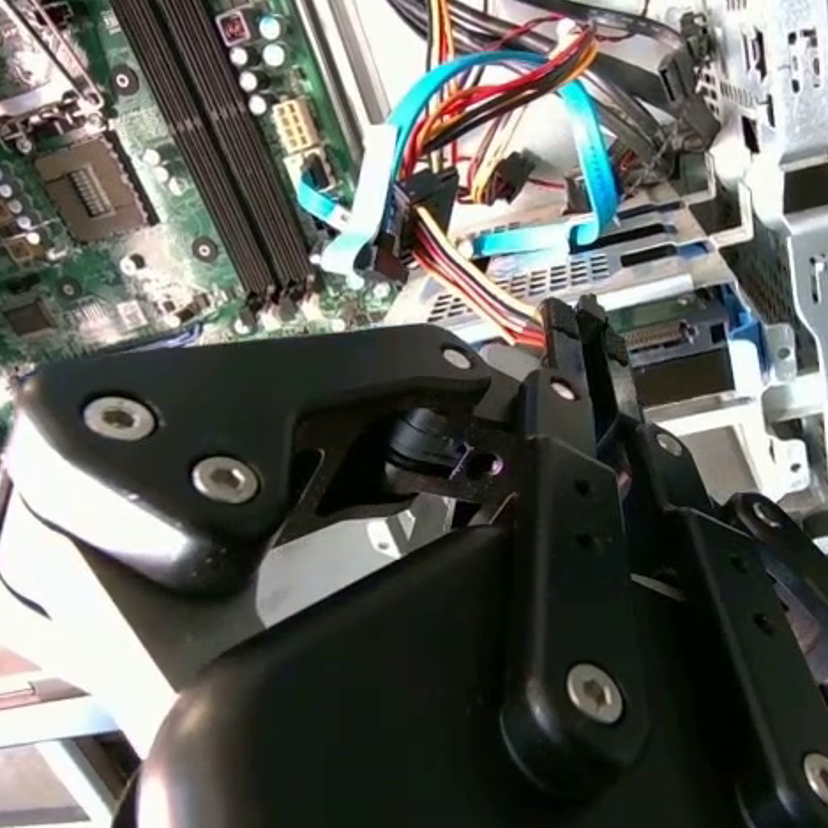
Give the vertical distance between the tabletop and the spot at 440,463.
Approx. 22.6 cm.
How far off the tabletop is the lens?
Approx. 31.9 cm.
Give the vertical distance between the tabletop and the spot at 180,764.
Approx. 28.6 cm.
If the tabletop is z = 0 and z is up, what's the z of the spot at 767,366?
Approx. 15.3 cm.
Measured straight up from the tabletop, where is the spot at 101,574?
Approx. 26.8 cm.
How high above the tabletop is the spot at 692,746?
Approx. 27.0 cm.
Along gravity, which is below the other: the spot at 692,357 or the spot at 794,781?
The spot at 692,357.
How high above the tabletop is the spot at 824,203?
Approx. 16.5 cm.
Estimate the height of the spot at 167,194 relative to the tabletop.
Approx. 0.0 cm.
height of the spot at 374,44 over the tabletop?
Approx. 0.0 cm.
